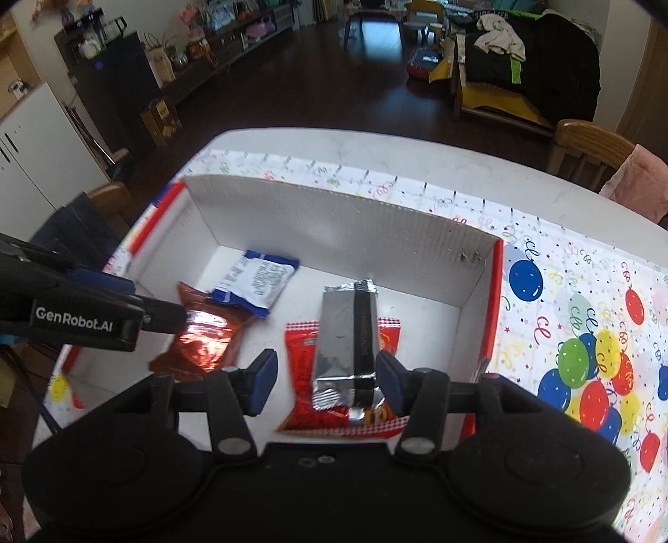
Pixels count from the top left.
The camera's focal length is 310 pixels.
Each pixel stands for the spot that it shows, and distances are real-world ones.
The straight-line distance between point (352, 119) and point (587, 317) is one hundred eighty-one centimetres.
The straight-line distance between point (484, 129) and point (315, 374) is one hundred ninety-two centimetres.
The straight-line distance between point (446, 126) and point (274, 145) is one hundred fifty-seven centimetres.
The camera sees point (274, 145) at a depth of forty-four centimetres.
